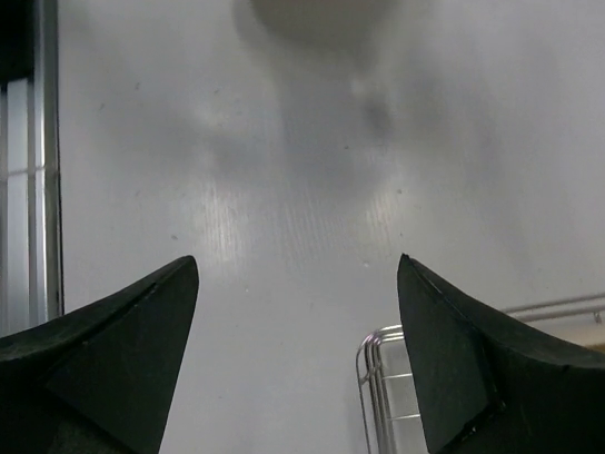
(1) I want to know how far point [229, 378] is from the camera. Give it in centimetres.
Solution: roughly 37.6 centimetres
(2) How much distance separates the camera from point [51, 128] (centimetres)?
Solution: roughly 44.2 centimetres
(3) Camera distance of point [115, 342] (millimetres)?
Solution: roughly 92 millimetres
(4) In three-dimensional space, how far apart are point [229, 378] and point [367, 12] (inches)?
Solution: roughly 14.6 inches
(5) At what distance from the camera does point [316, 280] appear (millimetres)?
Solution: roughly 383 millimetres
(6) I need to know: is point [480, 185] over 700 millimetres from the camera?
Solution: no
